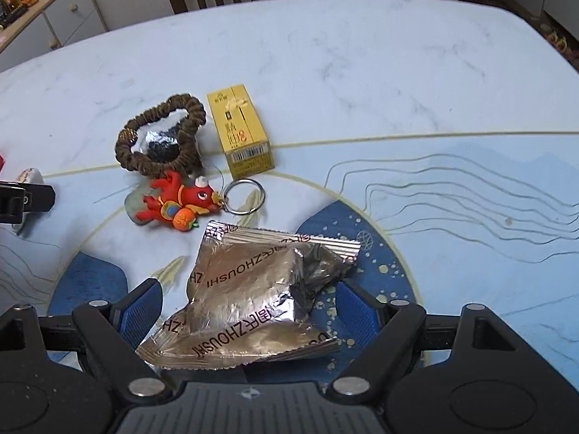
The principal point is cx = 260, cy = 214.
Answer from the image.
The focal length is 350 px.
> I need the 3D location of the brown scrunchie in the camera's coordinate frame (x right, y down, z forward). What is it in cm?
-4.3, -2.7, 23.7
